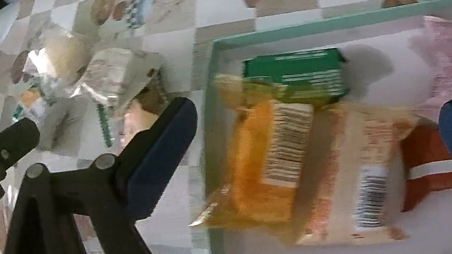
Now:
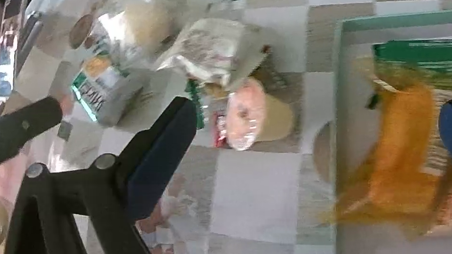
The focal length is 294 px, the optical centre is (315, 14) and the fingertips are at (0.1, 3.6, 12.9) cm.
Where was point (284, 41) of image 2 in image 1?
[174, 62]
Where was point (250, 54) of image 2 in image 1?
[137, 79]
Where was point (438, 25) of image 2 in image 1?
[311, 36]
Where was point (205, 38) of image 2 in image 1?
[103, 67]
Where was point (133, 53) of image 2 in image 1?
[56, 83]
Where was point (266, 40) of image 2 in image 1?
[152, 64]
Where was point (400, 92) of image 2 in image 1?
[246, 109]
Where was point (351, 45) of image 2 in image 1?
[223, 63]
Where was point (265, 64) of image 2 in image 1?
[155, 86]
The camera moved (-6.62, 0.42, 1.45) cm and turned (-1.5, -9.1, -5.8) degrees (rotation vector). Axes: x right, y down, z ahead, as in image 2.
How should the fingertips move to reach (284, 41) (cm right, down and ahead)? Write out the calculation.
Same point in image 1: (174, 62)
Lens distortion: too large to triangulate
Depth by eye: about 25.1 cm
Right of the camera = (x - centre x) * depth / focal length = (284 - 315) * 25.1 / 294 = -2.6 cm
Down from the camera = (y - centre y) * depth / focal length = (41 - 14) * 25.1 / 294 = 2.3 cm
Offset = (right, down, depth) - fingertips = (-2.6, 2.3, 25.1) - (0.1, 3.6, 12.9) = (-2.7, -1.3, 12.2) cm
Between the fingers? no
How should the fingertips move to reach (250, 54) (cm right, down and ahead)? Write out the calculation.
Same point in image 1: (137, 79)
Lens distortion: too large to triangulate
Depth by eye: about 20.3 cm
Right of the camera: about -4.6 cm
Down from the camera: about 2.9 cm
Offset = (right, down, depth) - fingertips = (-4.6, 2.9, 20.3) - (0.1, 3.6, 12.9) = (-4.7, -0.7, 7.4) cm
Between the fingers? no
